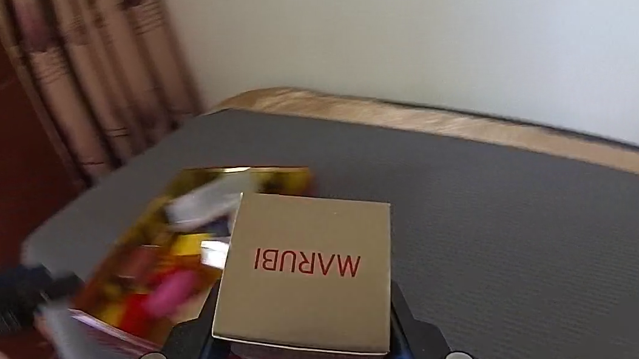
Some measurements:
Operator: How much is the width of the box? Give it in m. Digits only.
Robot: 0.045
Operator: From the camera's point of view, which is nearer: the box or the tin?
Robot: box
